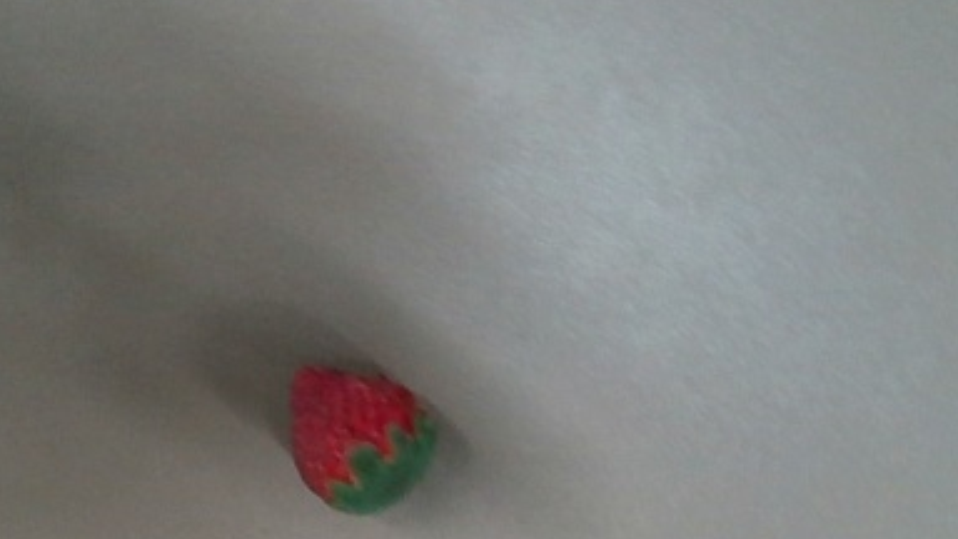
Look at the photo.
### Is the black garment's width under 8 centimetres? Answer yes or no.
No black garment in view, so I can't say.

